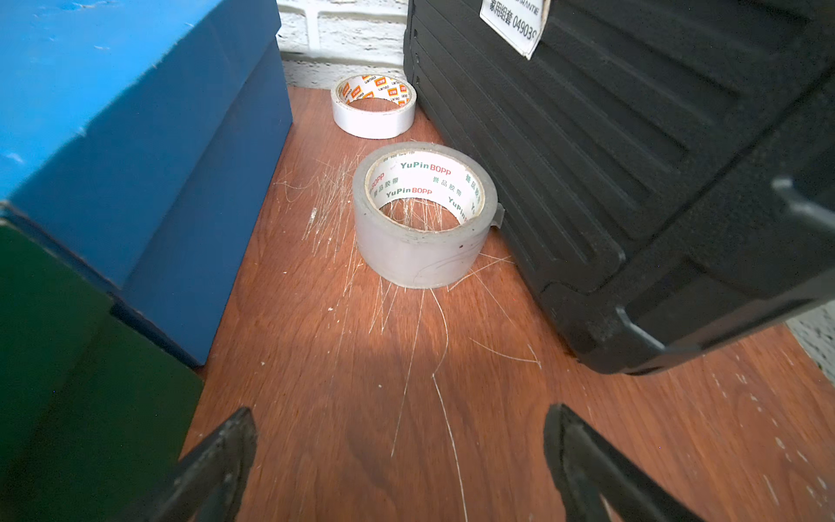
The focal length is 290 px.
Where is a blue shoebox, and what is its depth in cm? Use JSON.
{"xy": [123, 80], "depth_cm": 10.5}
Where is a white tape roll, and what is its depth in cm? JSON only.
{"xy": [422, 259], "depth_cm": 17.7}
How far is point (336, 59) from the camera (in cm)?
37.1
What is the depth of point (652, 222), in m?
0.112
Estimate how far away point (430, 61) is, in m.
0.280
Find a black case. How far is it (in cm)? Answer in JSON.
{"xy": [650, 142], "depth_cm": 10.9}
